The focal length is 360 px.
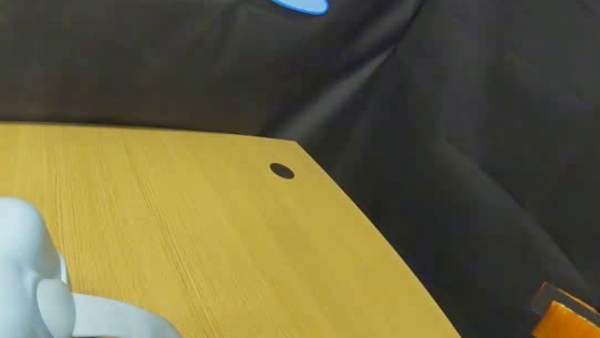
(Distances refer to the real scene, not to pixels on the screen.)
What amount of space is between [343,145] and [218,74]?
0.397m

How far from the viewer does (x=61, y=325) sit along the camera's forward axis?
0.105 metres

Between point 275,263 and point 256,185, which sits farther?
point 256,185

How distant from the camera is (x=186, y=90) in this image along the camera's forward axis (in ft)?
2.018

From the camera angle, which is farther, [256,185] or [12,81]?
[256,185]

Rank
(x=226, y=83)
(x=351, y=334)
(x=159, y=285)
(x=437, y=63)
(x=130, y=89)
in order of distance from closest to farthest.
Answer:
1. (x=159, y=285)
2. (x=351, y=334)
3. (x=130, y=89)
4. (x=226, y=83)
5. (x=437, y=63)

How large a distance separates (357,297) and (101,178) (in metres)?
0.423

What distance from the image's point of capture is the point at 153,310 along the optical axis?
310mm

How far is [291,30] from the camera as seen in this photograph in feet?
2.180

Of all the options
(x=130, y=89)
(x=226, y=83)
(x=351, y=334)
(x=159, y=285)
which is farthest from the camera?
(x=226, y=83)

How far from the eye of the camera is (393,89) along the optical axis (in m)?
0.872

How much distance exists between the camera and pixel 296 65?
0.732 m

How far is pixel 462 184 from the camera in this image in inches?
35.24

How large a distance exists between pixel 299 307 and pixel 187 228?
18.9cm

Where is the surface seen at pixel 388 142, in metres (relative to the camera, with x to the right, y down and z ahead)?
(0.233, -0.081, 0.910)

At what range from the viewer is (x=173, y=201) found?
0.478 meters

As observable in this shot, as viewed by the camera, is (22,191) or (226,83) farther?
(226,83)

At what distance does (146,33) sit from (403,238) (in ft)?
2.891

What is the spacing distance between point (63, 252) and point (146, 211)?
0.139m

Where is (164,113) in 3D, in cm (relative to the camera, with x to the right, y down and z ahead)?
(-24.5, -12.2, 61.9)

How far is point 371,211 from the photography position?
1.001m

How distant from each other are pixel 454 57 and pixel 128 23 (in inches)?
32.00

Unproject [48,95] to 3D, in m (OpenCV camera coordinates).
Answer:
(-0.383, -0.149, 0.448)
